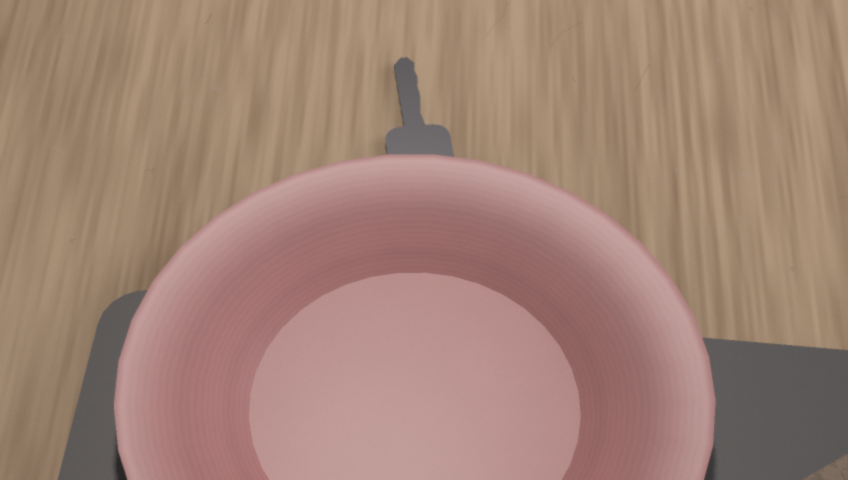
<question>Tell me if the key located at 413,120 is nearer to the camera than 100 cm. (yes/no)</question>
<answer>Yes.</answer>
<question>Tell me if the surface at 462,281 is nearer to the camera than 25 cm. (yes/no)</question>
<answer>No.</answer>
<question>Tell me if the surface at 21,259 is nearer to the camera than 78 cm. (yes/no)</question>
<answer>Yes.</answer>
<question>Tell me if the surface at 310,228 is nearer to the camera than 20 cm. (yes/no)</question>
<answer>No.</answer>
<question>Tell me if the surface at 278,86 is nearer to the camera than 40 cm. (yes/no)</question>
<answer>No.</answer>
<question>Tell me if the surface at 385,419 is nearer to the camera than 30 cm. (yes/no)</question>
<answer>No.</answer>
<question>From this vantage point, how far off is the surface at 199,263, in centimetres?</question>
<answer>51.8 cm.</answer>
